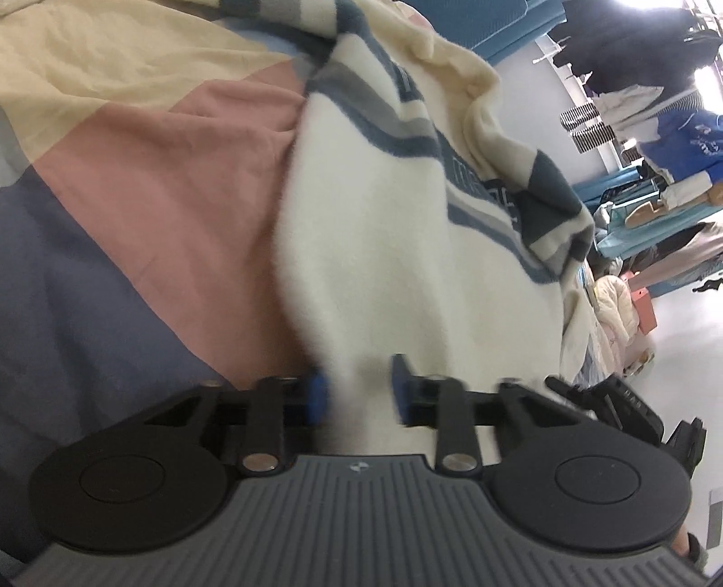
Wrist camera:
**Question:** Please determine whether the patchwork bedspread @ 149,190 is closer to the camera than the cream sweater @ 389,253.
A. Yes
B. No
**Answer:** A

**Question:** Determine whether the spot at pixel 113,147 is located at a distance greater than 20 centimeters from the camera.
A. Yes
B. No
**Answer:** B

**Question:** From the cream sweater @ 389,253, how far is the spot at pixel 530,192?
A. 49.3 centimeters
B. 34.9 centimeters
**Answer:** B

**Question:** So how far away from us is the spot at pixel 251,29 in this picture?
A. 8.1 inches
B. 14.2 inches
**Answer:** A

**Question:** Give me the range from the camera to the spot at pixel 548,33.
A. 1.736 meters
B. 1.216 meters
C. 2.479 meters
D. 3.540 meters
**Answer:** B

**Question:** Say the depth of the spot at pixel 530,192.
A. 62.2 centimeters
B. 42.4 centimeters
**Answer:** B

